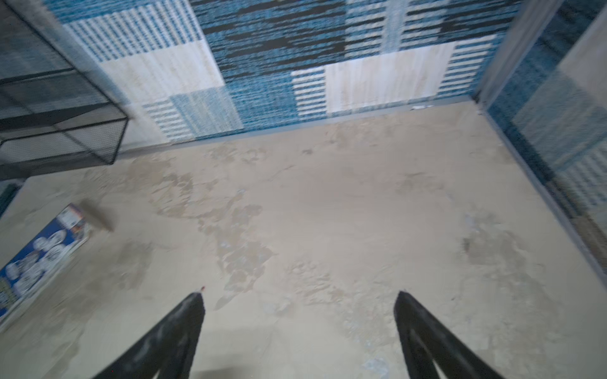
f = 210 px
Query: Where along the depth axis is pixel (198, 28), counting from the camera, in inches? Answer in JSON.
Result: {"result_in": 14.4}
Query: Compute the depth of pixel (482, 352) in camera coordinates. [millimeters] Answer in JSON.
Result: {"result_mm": 265}
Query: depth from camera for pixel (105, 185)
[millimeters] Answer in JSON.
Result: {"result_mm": 498}
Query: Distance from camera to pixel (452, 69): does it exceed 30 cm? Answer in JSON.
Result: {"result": true}
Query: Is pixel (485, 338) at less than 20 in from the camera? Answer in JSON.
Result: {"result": true}
